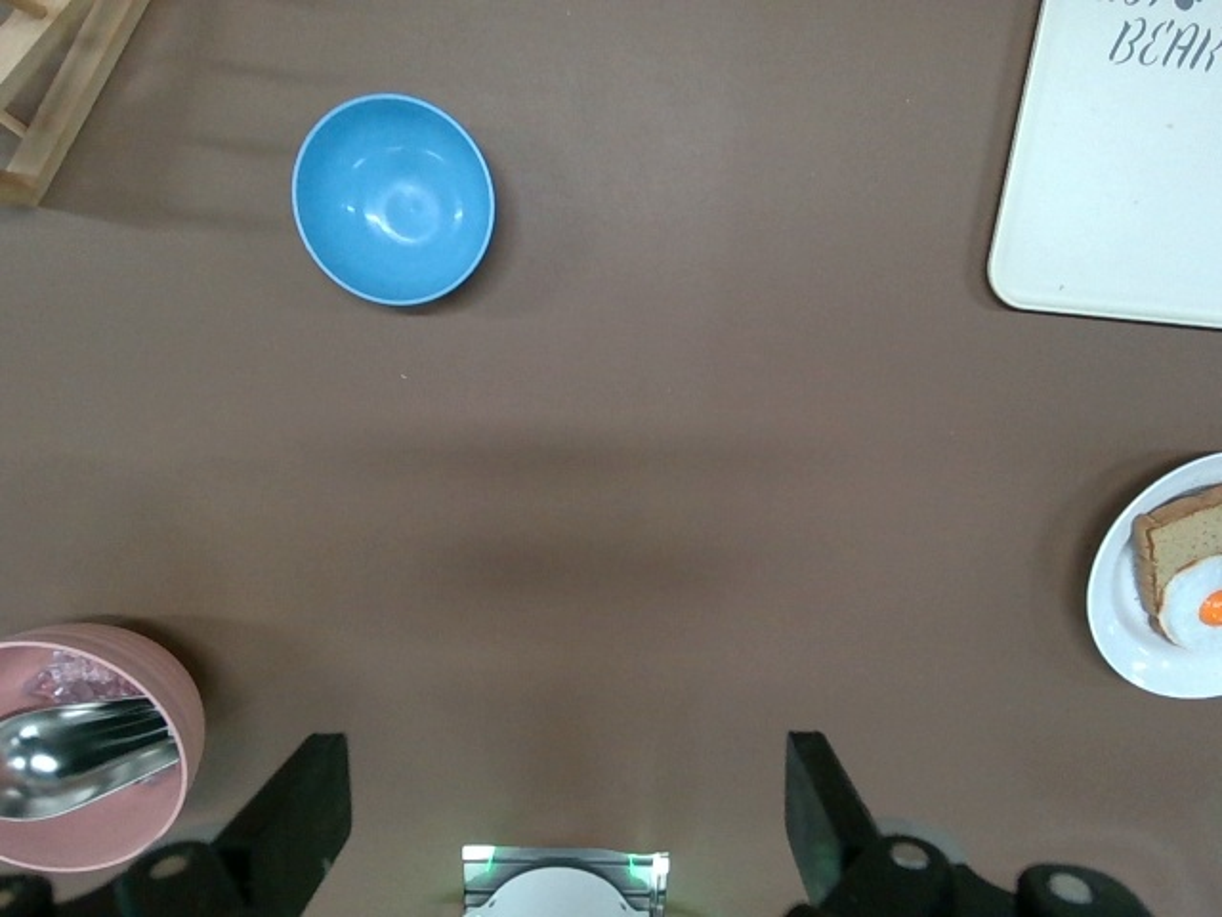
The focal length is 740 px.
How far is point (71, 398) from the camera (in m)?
0.568
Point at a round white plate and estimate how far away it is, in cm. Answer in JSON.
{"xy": [1159, 667], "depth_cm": 64.0}
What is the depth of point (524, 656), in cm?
63.6
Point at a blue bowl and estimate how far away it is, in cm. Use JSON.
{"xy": [392, 182], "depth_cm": 52.5}
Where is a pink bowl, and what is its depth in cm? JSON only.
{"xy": [100, 835], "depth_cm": 58.7}
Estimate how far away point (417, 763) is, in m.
0.661
